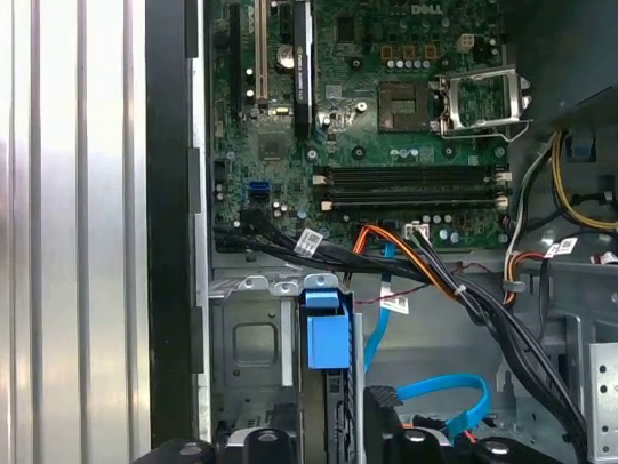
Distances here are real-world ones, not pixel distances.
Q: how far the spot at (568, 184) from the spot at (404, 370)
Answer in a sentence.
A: It comes to 21.3 cm.
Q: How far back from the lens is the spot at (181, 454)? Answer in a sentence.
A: It's 10.5 cm away.
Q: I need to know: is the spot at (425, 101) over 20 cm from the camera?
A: yes
